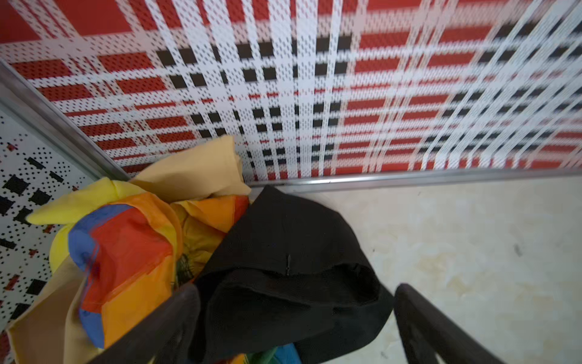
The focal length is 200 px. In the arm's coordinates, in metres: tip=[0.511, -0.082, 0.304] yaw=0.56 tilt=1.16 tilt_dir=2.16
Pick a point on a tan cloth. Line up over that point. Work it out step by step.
Tan cloth: at (194, 170)
Where the gripper would land: (300, 336)
Offset right in the picture ≈ -0.150 m
Offset up in the picture ≈ 0.183 m
Picture right, in the arm's axes = (cos(yaw), sin(yaw)) = (cos(0.56), sin(0.56)) = (0.847, 0.531)
Picture up, in the arm's axes = (-sin(yaw), cos(yaw)) = (-0.531, 0.847)
Move = offset right × picture right + offset up × picture up = -0.150 × (0.847, 0.531) + 0.183 × (-0.531, 0.847) = (-0.224, 0.075) m
Goal = tip + move = (0.511, -0.082) + (-0.224, 0.075) = (0.287, -0.007) m
Distance to move = √((-0.224)² + 0.075²) = 0.236 m
Already lined up (within 0.02 m)? 0.236 ≥ 0.02, so no
